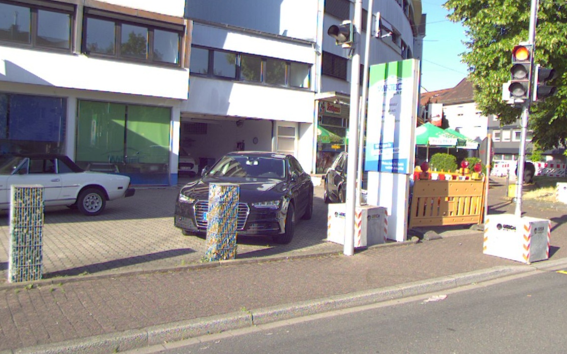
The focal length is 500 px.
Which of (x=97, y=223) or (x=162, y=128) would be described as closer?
(x=97, y=223)

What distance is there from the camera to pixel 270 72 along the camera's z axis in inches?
904

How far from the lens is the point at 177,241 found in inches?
303

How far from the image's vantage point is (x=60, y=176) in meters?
9.99

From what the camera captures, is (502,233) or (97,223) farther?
(97,223)

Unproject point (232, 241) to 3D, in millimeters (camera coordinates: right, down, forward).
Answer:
(-808, 978, 7860)

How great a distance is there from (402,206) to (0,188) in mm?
7495

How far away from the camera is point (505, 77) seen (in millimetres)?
8160

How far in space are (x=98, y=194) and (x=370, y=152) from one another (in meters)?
5.74

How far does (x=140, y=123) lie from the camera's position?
17375 mm

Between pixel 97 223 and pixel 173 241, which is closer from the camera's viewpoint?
pixel 173 241

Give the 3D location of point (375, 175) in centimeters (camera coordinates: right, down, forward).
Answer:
(167, -3, 916)

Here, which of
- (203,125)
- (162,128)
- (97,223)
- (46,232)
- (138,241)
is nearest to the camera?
(138,241)

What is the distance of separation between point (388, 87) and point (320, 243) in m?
2.94

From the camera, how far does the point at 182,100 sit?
18.2 metres

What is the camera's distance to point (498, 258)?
7.70 meters

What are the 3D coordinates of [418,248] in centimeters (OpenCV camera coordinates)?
(213, 108, 805)

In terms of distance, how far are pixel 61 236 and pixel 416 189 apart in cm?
649

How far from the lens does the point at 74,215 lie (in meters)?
9.96

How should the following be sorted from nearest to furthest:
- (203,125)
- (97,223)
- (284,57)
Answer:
1. (97,223)
2. (284,57)
3. (203,125)

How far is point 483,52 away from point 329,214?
1147cm

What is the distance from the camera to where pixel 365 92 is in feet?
30.2

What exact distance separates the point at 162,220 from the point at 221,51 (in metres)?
14.8
